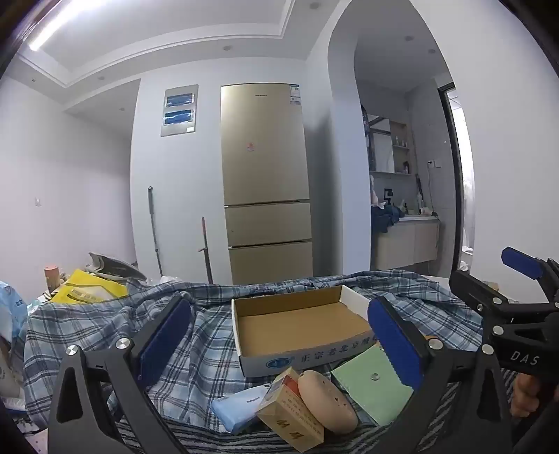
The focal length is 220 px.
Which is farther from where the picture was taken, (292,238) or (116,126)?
(116,126)

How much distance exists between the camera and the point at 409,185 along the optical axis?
194.4 centimetres

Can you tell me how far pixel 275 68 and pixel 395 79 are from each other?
1295 millimetres

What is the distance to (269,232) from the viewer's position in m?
1.298

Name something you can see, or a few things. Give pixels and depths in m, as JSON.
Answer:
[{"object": "cardboard box", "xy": [297, 328], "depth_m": 0.356}]

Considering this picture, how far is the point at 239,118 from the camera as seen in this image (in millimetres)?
1170

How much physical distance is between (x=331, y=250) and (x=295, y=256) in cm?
44.5

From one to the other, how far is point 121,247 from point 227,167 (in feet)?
8.901

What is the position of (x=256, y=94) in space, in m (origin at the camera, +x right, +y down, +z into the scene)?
(-0.143, -0.911, 1.159)

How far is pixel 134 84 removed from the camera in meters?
1.450

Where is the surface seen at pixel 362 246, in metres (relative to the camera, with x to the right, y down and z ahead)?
(0.609, 0.077, 1.492)

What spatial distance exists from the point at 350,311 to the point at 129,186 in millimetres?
3827

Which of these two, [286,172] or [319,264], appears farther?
[319,264]

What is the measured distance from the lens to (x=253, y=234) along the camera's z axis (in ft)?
4.215

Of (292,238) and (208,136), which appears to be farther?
(208,136)

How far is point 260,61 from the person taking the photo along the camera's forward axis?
1576 mm

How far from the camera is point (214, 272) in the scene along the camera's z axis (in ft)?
5.745

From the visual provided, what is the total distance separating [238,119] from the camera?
1.170 m
